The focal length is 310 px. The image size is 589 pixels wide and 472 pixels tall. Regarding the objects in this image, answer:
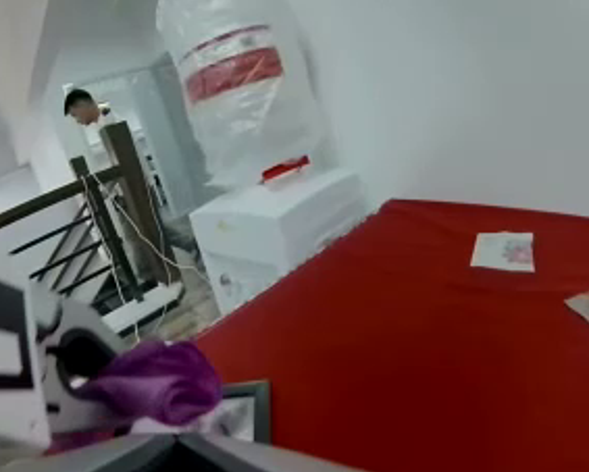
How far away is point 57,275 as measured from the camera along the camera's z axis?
1.80 meters

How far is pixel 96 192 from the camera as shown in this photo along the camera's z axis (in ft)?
5.58

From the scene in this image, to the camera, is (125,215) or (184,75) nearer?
(184,75)

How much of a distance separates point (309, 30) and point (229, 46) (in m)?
0.25

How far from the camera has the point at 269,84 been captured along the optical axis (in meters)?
0.58

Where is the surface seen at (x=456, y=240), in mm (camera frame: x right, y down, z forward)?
(264, 2, 531)

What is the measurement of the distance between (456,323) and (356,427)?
174mm

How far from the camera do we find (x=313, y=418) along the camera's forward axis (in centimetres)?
26.1

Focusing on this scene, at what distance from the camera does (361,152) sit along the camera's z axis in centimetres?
75.7

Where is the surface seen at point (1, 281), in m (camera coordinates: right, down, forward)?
(-0.122, 0.017, 0.093)

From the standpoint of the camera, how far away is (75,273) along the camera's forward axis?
73.87 inches

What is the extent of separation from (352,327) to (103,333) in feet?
0.91

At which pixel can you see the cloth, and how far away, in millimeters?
(146, 379), 179 millimeters

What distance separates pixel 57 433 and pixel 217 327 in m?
0.29

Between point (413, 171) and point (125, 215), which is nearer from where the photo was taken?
point (413, 171)

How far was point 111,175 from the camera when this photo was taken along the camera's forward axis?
177.4cm

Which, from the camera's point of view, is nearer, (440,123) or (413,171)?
(440,123)

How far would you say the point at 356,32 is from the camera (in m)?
0.64
